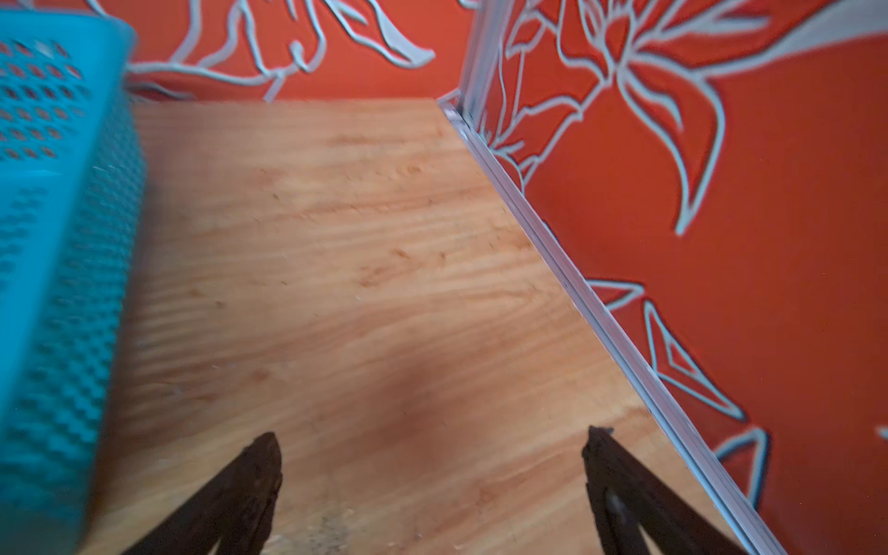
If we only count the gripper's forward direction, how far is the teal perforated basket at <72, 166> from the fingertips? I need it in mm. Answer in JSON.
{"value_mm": 88}
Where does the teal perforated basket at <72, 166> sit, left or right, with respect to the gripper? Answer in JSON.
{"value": "left"}
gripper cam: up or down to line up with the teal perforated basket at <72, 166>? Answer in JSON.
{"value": "up"}
